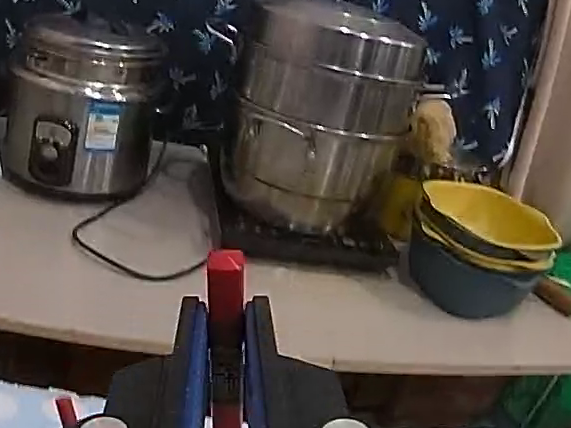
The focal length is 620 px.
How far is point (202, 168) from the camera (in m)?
1.188
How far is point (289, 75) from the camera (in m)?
0.827
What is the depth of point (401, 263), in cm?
97.3
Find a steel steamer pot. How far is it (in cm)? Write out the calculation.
Pixel: (331, 79)
Opposite edges: (280, 223), (349, 5)
Apparent size = √((349 − 280)² + (223 − 5)²) = 229 px
Actual size ≈ 32.5 cm
Distance = focal length × actual size ÷ apparent size = 620 × 32.5 ÷ 229 = 88.0 cm
